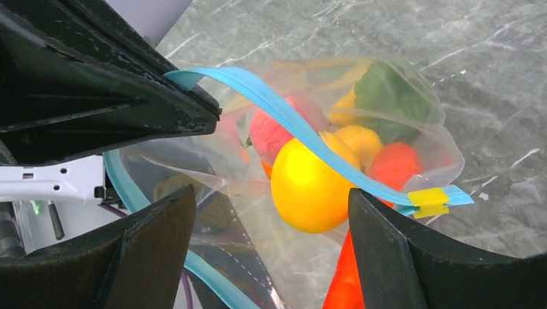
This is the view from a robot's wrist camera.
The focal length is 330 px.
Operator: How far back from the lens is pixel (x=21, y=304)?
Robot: Approx. 0.05 meters.
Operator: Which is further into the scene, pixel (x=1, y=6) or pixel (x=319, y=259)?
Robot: Pixel (x=319, y=259).
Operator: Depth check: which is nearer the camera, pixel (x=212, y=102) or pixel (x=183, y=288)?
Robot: Pixel (x=212, y=102).
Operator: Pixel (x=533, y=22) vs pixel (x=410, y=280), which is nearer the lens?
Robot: Pixel (x=410, y=280).
